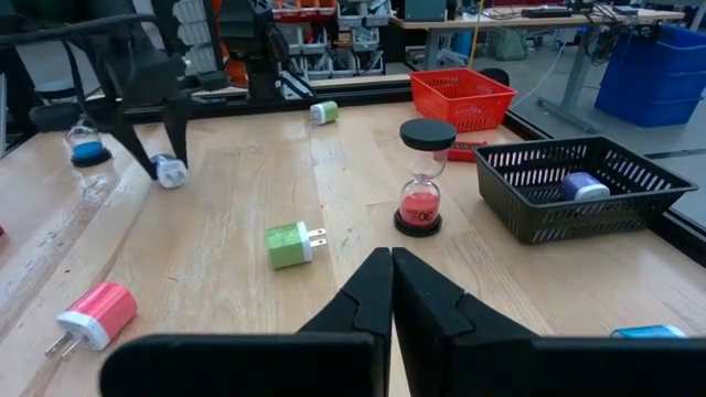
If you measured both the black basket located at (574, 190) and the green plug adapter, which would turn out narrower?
the green plug adapter

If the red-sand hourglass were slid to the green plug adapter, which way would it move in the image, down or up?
down

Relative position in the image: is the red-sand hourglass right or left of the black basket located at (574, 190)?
left

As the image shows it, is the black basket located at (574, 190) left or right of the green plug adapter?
right

